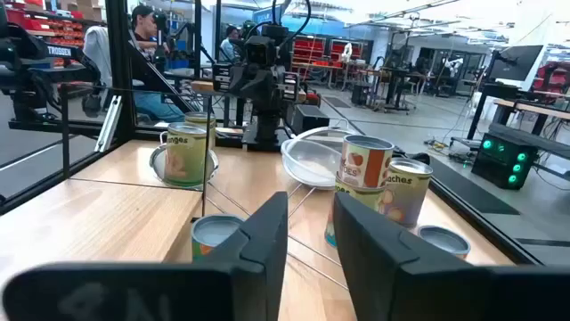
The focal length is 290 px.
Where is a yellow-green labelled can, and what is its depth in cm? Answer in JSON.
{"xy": [184, 135], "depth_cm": 44.9}
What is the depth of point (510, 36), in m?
4.297
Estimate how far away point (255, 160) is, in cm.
68.9
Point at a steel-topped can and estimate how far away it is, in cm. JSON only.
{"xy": [367, 151], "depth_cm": 34.8}
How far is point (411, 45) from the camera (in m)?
5.010
